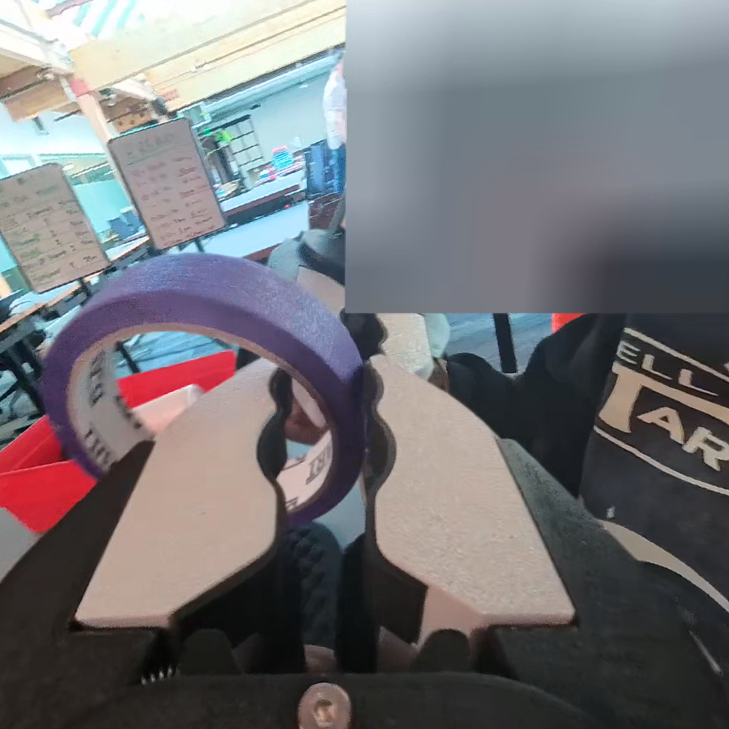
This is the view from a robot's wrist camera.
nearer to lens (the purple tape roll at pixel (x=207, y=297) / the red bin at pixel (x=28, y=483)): The purple tape roll.
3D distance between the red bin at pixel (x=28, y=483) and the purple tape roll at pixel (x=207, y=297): 54cm.
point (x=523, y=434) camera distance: 39cm.
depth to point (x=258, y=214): 289cm.
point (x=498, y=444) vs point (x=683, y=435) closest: Point (x=498, y=444).
